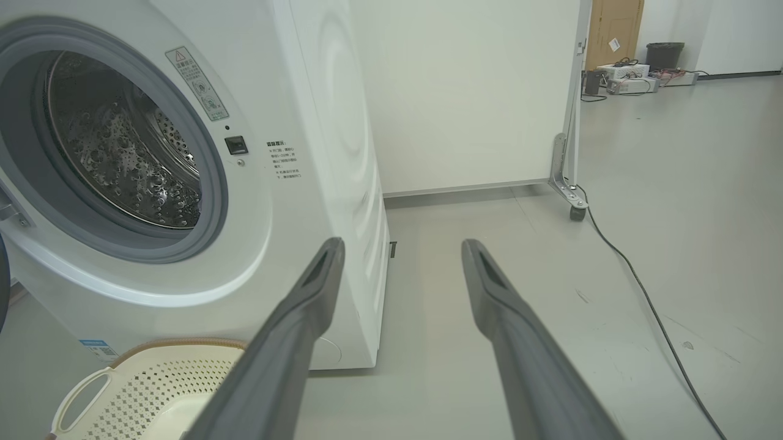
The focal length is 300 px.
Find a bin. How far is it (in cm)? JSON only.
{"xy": [664, 55], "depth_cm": 207.5}
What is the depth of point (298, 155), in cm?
34.0
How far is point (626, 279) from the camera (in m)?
0.709
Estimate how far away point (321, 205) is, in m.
0.373
